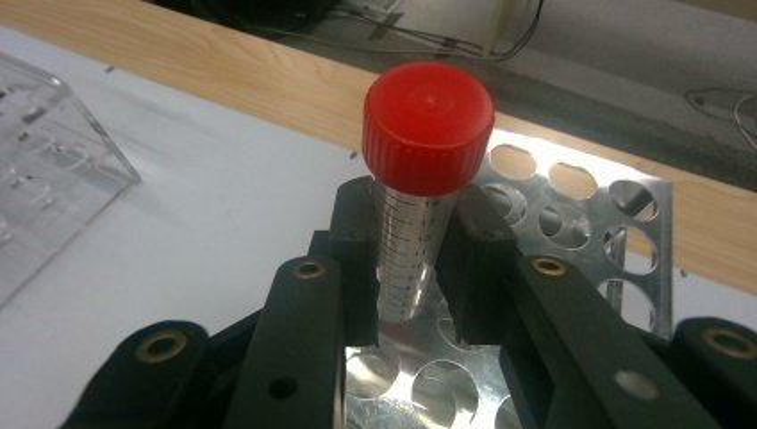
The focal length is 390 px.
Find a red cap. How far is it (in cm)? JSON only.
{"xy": [429, 108], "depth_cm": 5.8}
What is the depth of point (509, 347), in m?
0.078
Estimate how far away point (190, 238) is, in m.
0.214
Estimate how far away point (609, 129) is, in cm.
126.2
